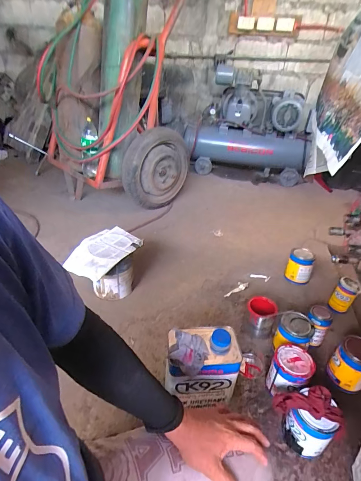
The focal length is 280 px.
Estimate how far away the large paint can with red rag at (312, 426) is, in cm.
69.3
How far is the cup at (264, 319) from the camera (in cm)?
99.1
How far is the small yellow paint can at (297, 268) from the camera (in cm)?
125.5
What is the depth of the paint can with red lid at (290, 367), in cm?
80.5
